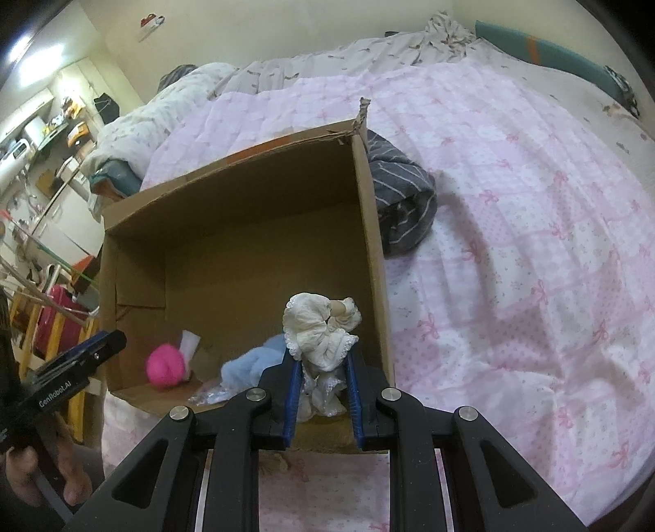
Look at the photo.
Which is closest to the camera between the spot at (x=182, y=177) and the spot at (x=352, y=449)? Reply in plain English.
Weighing the spot at (x=182, y=177) against the spot at (x=352, y=449) for camera distance, the nearer is the spot at (x=352, y=449).
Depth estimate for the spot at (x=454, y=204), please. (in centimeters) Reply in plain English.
In camera coordinates, the spot at (x=454, y=204) has a depth of 24.6 centimetres.
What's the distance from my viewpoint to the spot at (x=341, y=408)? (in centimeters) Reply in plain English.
The distance from the camera to the spot at (x=341, y=408) comes out to 10.9 centimetres.
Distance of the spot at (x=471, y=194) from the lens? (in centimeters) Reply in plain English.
From the viewpoint of this photo, the spot at (x=471, y=194) is 24.0 centimetres away.
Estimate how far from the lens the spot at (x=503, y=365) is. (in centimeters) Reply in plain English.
The spot at (x=503, y=365) sits 16.8 centimetres from the camera.
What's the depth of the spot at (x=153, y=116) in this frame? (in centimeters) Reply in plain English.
The spot at (x=153, y=116) is at a depth of 48.7 centimetres.
